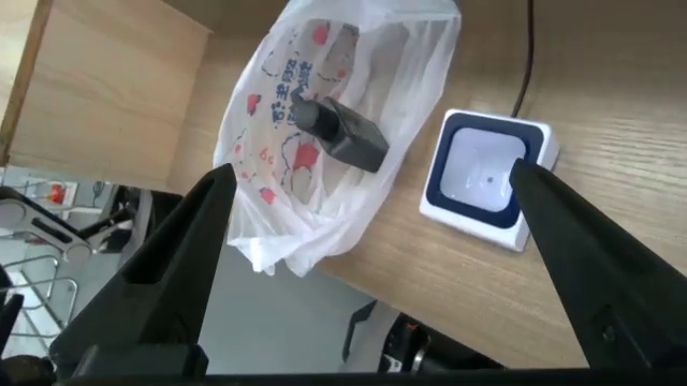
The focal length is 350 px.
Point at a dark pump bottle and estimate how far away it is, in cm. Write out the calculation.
Position in the image: (349, 135)
Edges: (296, 107), (383, 156)
Size in the image = √((383 − 296)² + (156 − 107)²) = 100 px
Actual size ≈ 11.1 cm
Distance from the camera = focal length × actual size ÷ size in the image = 350 × 11.1 ÷ 100 = 38.9 cm
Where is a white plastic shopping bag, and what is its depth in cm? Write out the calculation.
Position in the image: (359, 52)
Edges: (242, 76), (401, 160)
Size in the image = √((401 − 242)² + (160 − 76)²) = 180 px
Actual size ≈ 19.5 cm
Distance from the camera = focal length × actual size ÷ size in the image = 350 × 19.5 ÷ 180 = 37.9 cm
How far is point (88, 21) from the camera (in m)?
0.54
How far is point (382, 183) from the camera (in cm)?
38.8
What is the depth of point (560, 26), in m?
0.33
